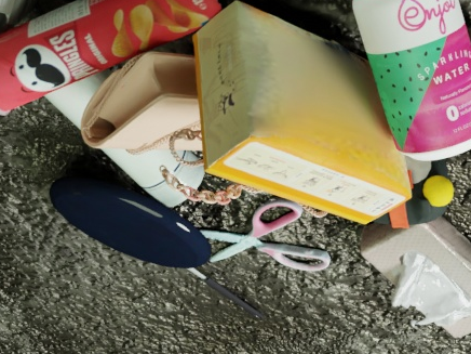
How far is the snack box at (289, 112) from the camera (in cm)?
88.3
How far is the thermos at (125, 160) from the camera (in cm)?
102.8
